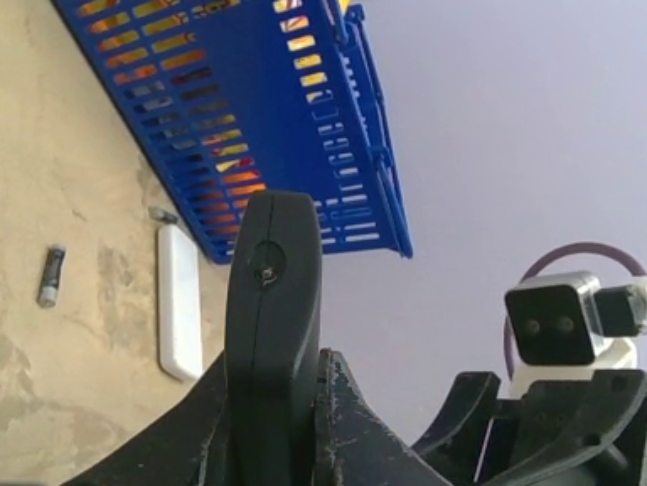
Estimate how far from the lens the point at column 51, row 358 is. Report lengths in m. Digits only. 0.390
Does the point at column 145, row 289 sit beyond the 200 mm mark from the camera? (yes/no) Yes
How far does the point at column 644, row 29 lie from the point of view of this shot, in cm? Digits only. 84.7
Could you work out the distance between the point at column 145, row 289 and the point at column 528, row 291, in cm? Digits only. 32.3
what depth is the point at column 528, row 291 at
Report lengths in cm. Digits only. 32.3
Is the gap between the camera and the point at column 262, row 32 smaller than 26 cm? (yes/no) No
